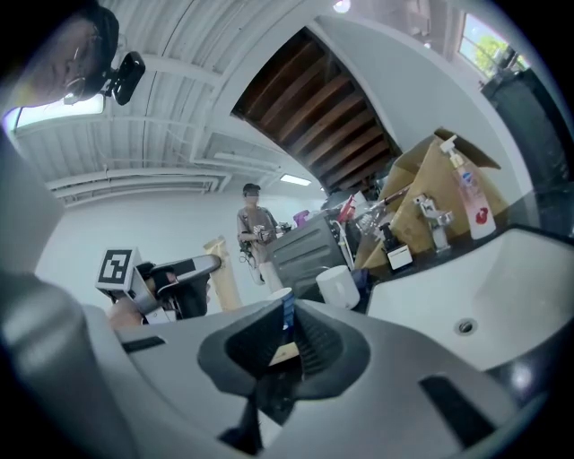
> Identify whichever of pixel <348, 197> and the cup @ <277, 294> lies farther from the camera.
Pixel <348, 197>
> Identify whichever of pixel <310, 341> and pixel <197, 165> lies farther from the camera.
Pixel <197, 165>
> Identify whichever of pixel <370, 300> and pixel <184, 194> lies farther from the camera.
Pixel <184, 194>
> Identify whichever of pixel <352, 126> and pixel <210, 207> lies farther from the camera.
Pixel <210, 207>
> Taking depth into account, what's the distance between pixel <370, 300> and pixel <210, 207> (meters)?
2.37 m
